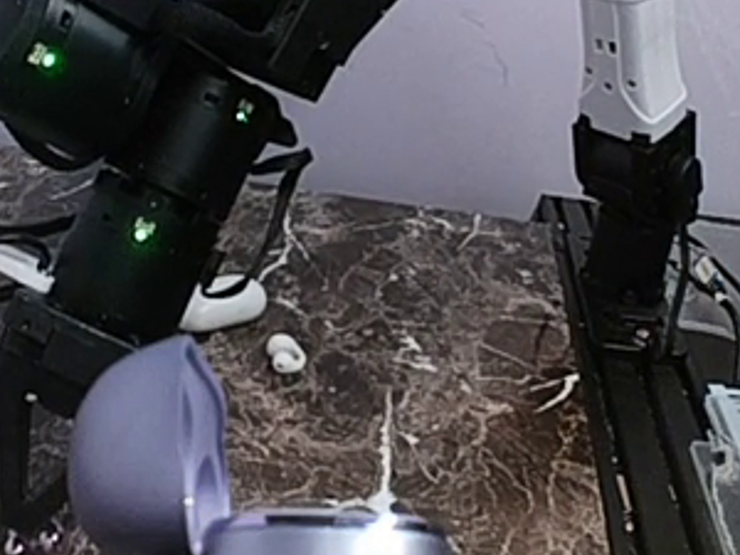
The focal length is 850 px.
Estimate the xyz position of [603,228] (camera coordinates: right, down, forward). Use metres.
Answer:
(0.171, -0.034, 0.607)

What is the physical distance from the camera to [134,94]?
28.5 cm

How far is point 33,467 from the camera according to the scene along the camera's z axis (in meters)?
0.39

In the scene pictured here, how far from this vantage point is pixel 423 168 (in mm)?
848

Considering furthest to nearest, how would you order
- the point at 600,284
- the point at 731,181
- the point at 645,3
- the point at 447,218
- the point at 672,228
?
1. the point at 731,181
2. the point at 447,218
3. the point at 600,284
4. the point at 672,228
5. the point at 645,3

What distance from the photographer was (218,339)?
52.3 cm

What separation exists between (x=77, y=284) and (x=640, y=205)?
0.40 metres

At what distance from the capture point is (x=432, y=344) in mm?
548

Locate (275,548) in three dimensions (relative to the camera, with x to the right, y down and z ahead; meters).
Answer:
(-0.009, 0.026, 0.079)

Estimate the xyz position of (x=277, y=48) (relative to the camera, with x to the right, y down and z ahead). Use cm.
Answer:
(-3.3, -8.2, 29.6)

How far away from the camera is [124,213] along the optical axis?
306mm

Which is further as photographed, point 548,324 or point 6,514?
point 548,324

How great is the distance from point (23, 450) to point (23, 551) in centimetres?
5.3

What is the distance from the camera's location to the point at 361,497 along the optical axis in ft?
1.33

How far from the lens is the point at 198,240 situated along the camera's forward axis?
31.9 centimetres

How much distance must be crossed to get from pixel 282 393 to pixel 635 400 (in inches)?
8.45

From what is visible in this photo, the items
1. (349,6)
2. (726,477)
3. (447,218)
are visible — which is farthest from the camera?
(447,218)

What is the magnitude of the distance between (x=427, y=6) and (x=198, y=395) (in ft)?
2.43

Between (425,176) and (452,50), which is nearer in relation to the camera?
(452,50)

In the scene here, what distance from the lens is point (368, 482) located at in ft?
1.37

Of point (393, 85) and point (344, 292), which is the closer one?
point (344, 292)

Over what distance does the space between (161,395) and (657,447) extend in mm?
429

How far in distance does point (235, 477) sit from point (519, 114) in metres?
0.53
